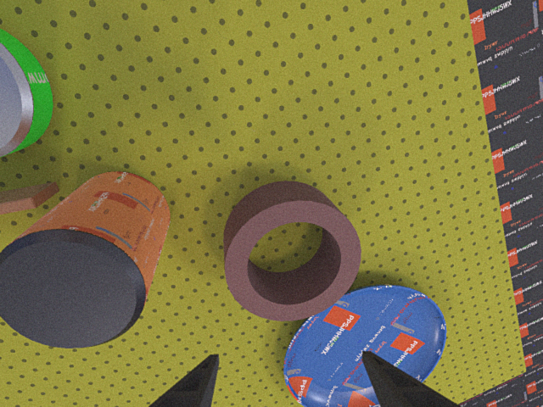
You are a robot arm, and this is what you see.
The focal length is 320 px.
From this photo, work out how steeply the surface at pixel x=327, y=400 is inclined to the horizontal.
around 31°
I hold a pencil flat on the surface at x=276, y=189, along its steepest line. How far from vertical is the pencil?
around 0°
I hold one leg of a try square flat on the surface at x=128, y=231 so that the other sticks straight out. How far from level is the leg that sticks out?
around 0°
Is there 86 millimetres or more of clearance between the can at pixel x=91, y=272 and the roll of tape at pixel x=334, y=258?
nope
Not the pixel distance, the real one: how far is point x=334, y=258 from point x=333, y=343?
around 135 millimetres
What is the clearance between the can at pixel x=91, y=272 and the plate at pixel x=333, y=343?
around 157 millimetres
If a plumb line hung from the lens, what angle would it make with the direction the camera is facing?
around 24°
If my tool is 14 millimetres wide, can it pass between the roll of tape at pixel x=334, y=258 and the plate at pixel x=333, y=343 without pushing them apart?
yep
